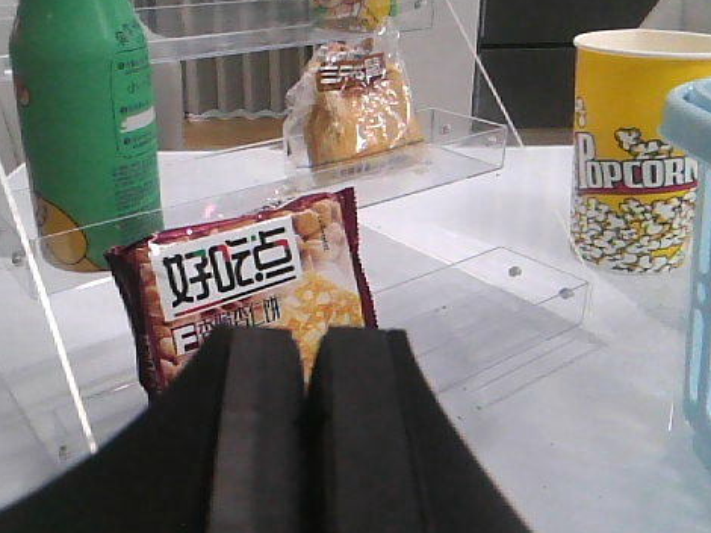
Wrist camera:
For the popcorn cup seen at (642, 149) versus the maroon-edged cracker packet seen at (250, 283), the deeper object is the popcorn cup.
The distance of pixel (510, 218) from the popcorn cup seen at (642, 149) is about 18 cm.
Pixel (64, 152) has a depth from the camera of 35 cm.
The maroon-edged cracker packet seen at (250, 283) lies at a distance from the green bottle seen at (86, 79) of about 13 cm.
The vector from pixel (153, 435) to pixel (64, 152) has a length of 30 cm.
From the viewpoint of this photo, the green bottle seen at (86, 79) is 34 cm away.
